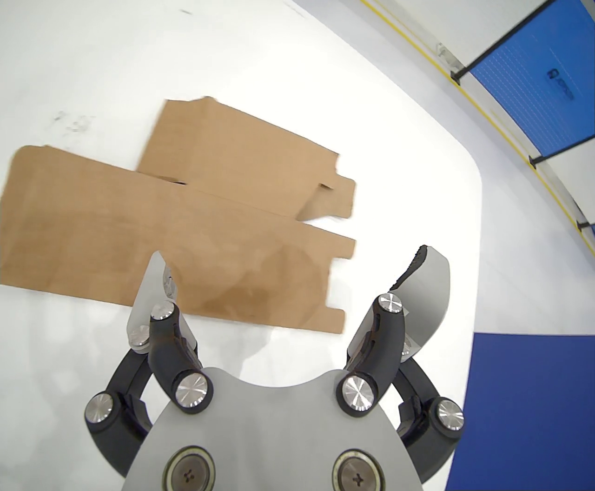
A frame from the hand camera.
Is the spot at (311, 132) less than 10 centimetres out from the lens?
no

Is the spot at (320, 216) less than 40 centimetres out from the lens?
yes

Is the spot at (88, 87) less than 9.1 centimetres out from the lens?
no

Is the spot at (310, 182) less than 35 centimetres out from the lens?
yes

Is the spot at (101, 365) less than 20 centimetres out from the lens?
yes

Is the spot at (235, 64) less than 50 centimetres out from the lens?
yes

